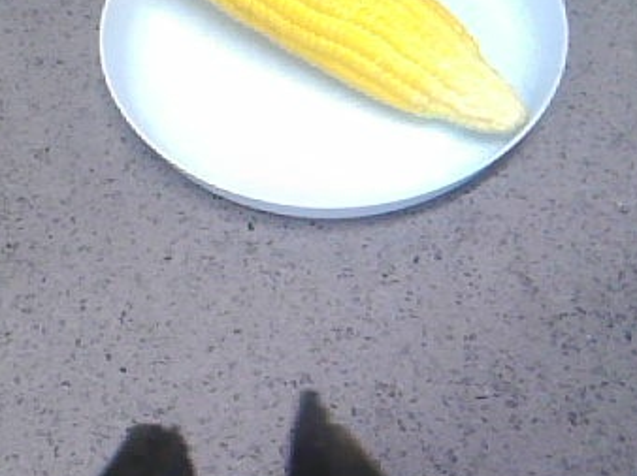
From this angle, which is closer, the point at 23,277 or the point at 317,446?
the point at 317,446

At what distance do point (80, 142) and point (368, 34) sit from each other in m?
0.120

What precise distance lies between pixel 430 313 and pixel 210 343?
0.253 feet

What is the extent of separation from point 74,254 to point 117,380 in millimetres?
55

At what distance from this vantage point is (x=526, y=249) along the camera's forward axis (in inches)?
13.32

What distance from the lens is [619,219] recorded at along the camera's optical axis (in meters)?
0.346

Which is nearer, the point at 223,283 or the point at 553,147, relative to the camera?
the point at 223,283

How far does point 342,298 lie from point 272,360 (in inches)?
1.35

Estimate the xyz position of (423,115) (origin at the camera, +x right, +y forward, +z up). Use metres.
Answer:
(0.040, 0.364, 0.047)

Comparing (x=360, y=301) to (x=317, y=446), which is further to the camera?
(x=360, y=301)

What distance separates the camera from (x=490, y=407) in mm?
305

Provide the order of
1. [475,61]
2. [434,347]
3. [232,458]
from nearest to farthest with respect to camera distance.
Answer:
1. [232,458]
2. [434,347]
3. [475,61]

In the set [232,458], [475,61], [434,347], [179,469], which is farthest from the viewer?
[475,61]

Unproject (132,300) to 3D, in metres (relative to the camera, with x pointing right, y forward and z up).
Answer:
(-0.066, 0.324, -0.022)

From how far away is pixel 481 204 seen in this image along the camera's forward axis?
34.9 centimetres

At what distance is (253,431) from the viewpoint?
11.73 inches

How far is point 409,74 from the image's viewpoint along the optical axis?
13.60 inches

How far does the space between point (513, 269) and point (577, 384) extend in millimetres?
46

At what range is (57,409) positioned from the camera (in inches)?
11.85

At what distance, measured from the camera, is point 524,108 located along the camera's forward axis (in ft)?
1.153

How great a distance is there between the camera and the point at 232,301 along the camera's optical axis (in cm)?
32.4

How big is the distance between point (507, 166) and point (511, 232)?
30 mm

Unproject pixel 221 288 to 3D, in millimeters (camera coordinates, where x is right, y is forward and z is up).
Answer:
(-35, 327, -18)
